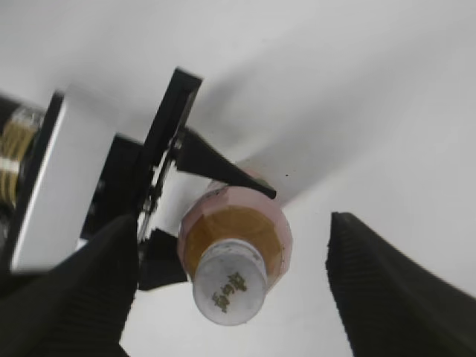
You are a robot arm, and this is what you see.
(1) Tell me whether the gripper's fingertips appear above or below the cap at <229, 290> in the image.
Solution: Above
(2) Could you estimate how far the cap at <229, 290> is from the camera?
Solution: 5.2 in
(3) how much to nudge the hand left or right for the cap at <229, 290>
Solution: Left: 0.1 in
